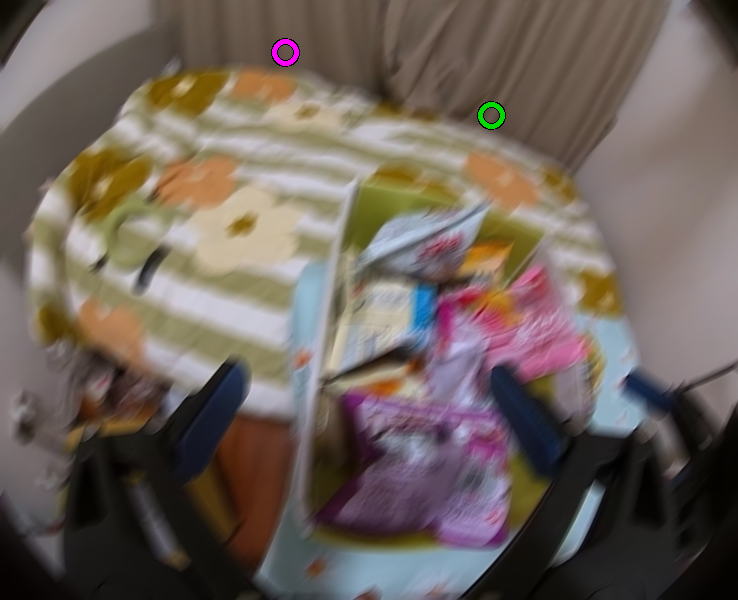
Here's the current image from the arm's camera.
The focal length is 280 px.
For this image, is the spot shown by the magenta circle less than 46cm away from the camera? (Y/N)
N
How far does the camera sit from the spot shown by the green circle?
Approximately 105.4cm
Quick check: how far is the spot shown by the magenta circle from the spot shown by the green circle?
Approximately 95.4cm
